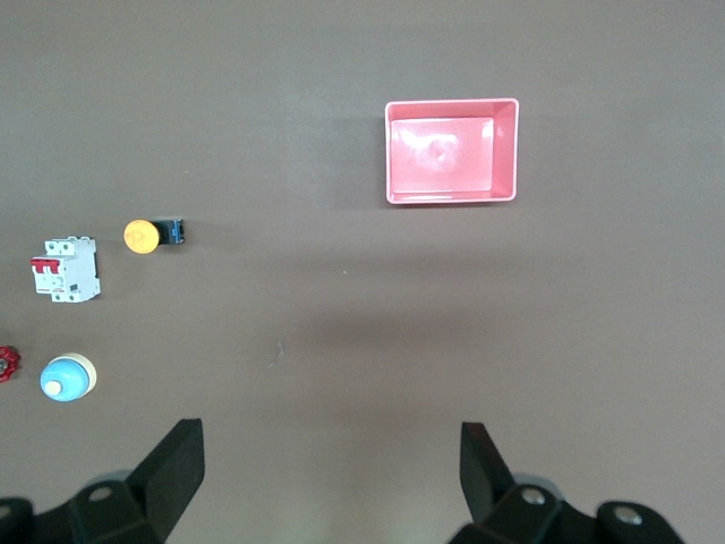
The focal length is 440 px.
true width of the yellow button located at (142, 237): 4.0 centimeters
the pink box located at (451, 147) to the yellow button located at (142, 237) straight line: 38.2 centimeters
